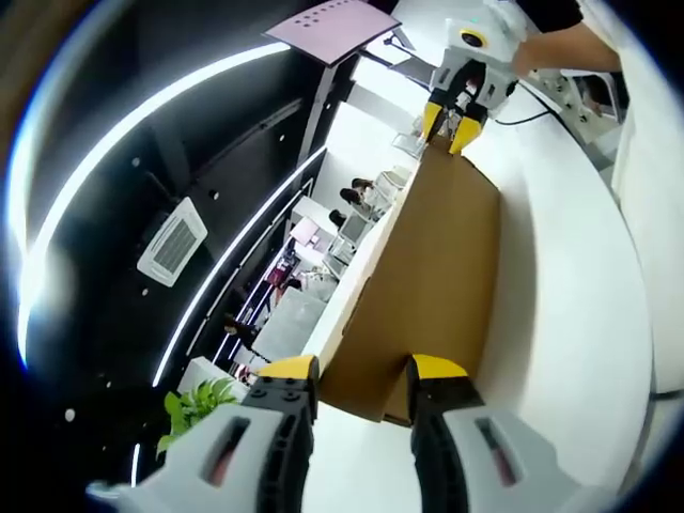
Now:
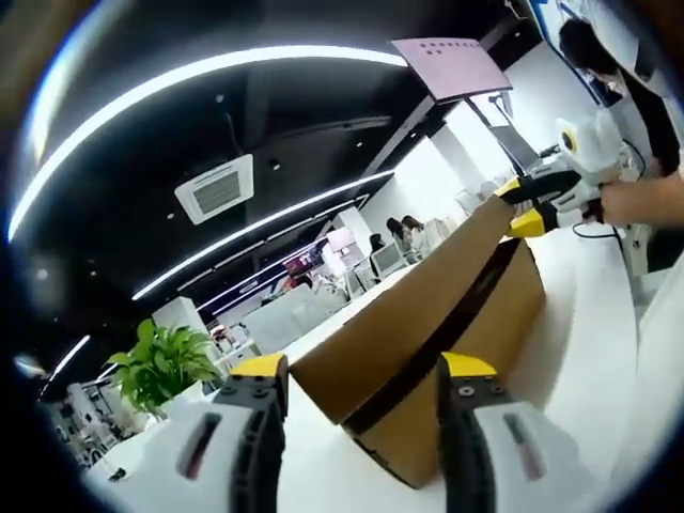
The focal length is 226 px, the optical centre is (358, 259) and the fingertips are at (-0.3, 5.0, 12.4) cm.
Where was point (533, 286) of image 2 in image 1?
[487, 191]
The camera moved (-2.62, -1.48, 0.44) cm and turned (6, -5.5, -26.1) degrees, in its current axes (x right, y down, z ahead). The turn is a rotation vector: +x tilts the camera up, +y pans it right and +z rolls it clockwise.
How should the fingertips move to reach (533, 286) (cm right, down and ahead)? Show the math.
Match in image 1: (487, 191)
Lens distortion: too large to triangulate
Estimated depth ≈ 22.2 cm
Right of the camera ≈ 22.4 cm
Down from the camera ≈ 3.4 cm
From the fingertips = (right, down, depth) - fingertips = (22.4, 3.4, 22.2) - (-0.3, 5.0, 12.4) = (22.7, -1.6, 9.8) cm
Would closing now pinch that exact spot? no
